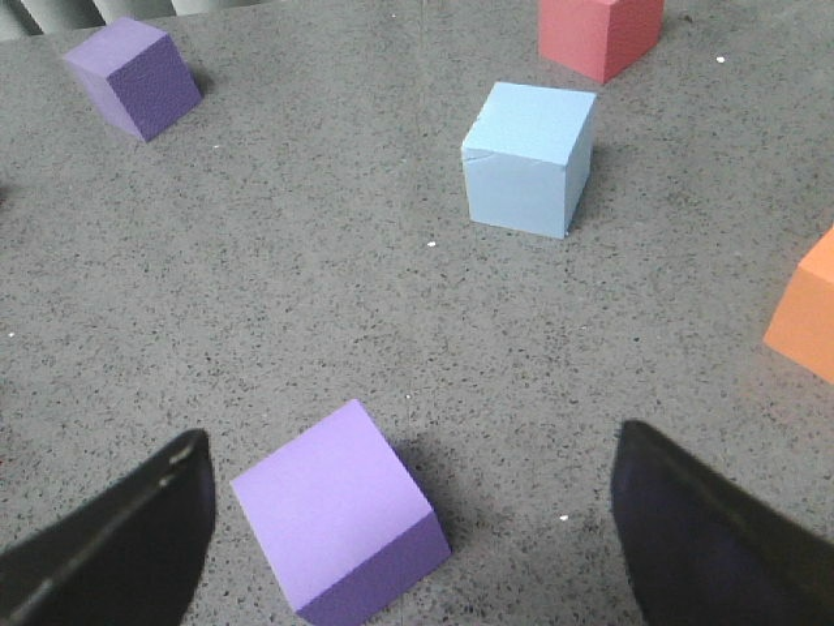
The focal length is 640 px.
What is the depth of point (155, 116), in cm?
50.0
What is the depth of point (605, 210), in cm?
39.2
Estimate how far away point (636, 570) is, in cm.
10.8
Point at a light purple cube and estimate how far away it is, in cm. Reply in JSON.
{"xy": [343, 527], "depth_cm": 24.3}
